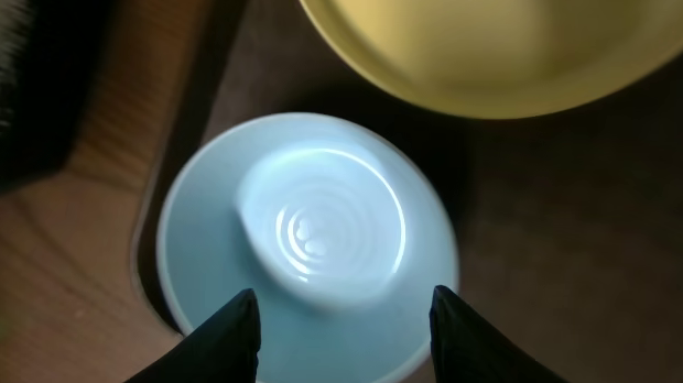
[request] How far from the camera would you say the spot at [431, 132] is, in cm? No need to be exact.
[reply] 17
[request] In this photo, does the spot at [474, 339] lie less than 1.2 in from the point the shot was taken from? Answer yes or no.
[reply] no
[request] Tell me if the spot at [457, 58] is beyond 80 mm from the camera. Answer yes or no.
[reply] yes
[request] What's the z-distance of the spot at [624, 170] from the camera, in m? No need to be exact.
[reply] 0.16
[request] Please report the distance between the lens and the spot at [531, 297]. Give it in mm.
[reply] 180
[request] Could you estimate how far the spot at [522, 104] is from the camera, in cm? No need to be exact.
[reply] 15
